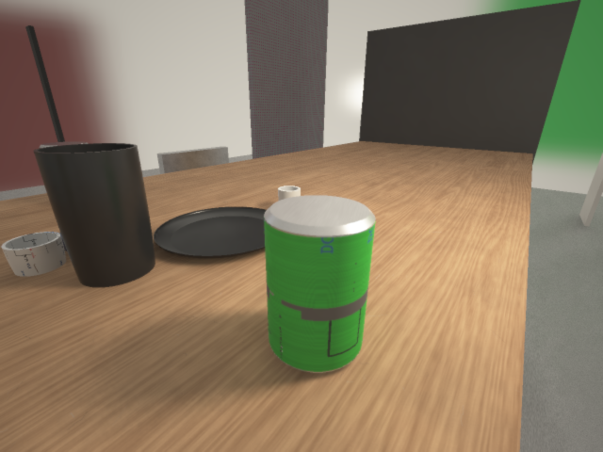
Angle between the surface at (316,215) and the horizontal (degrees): 0
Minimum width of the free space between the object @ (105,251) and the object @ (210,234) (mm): 9
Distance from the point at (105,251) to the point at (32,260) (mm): 100
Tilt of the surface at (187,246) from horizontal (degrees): 0
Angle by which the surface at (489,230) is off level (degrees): 0
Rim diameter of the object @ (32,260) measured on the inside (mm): 44
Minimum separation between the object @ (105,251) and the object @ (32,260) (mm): 29
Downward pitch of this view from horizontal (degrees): 21
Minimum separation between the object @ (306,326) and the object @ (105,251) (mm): 165
